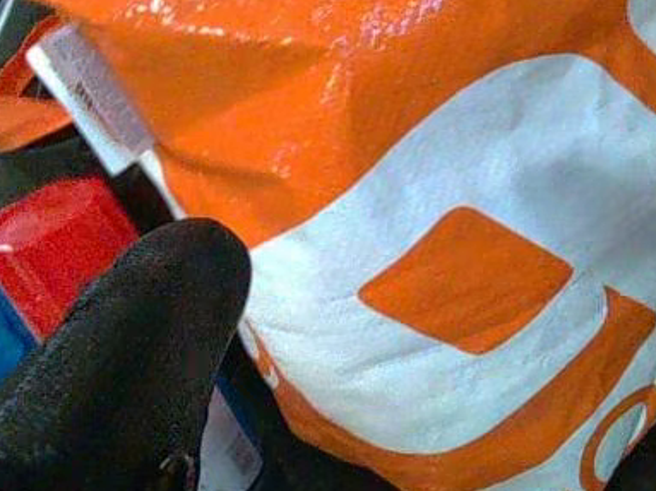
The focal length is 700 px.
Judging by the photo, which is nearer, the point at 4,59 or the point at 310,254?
the point at 310,254

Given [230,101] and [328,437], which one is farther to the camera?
[328,437]

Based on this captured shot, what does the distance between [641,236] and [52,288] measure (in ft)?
0.82

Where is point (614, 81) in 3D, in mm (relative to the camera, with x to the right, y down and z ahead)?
(100, -58, 233)

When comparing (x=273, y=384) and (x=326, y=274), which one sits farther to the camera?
(x=273, y=384)

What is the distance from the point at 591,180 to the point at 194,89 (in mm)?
142

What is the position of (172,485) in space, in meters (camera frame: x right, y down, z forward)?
(-0.016, 0.025, 0.076)

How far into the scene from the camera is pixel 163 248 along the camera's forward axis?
0.291ft

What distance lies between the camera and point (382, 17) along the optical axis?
0.20 m

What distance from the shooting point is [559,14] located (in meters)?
0.21

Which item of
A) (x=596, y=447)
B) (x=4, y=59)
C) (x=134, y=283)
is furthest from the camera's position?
(x=4, y=59)

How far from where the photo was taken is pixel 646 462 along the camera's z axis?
350 mm

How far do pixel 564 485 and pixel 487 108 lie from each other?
0.610 feet

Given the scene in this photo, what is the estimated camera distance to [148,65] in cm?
22.5

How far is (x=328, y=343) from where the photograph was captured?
0.26 meters

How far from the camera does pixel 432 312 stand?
0.818ft

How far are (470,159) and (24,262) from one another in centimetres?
19.7

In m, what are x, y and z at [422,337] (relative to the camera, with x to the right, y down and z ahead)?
(0.035, 0.034, 0.255)

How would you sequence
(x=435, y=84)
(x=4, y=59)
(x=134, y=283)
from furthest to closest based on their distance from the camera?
(x=4, y=59)
(x=435, y=84)
(x=134, y=283)

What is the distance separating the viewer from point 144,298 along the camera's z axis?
0.08 meters

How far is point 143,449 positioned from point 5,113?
34.8 centimetres

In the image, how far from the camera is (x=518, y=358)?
26.6 cm

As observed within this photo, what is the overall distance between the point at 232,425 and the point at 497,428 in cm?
16.1
